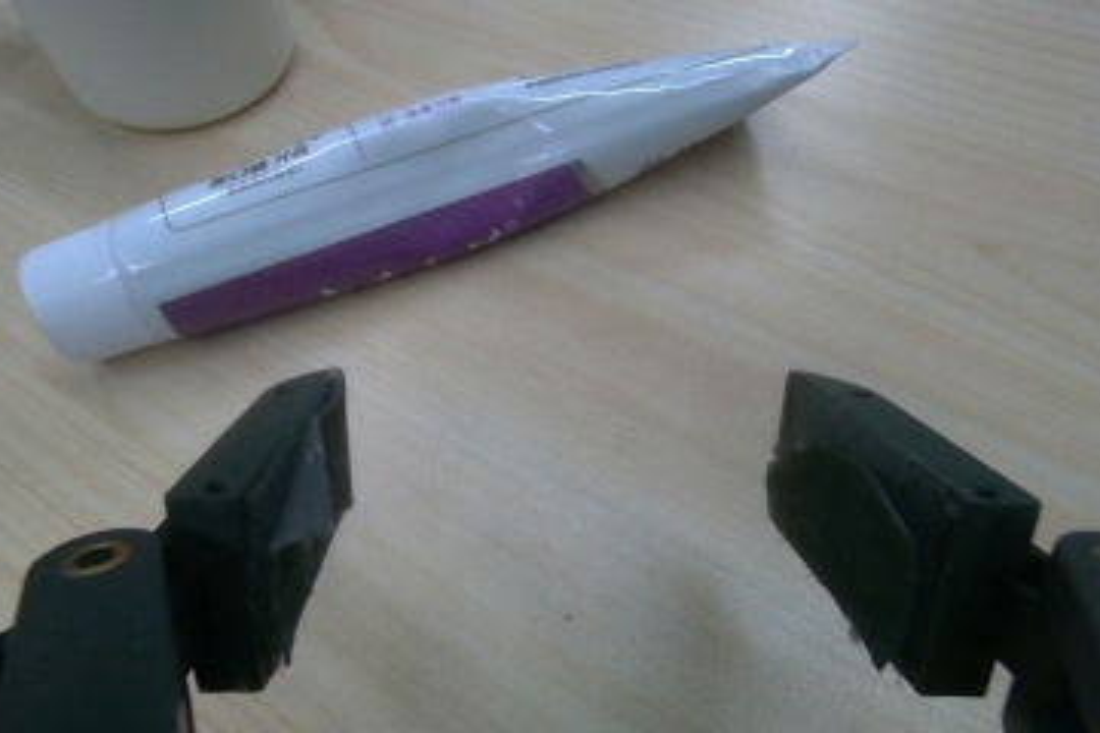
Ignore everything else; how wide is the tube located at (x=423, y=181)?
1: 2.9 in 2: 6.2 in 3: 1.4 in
3: 1.4 in
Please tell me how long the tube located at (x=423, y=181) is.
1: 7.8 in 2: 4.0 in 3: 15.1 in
1: 7.8 in
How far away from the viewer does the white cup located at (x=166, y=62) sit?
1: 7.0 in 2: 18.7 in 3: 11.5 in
1: 7.0 in
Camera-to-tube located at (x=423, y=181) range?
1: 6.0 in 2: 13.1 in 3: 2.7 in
1: 6.0 in
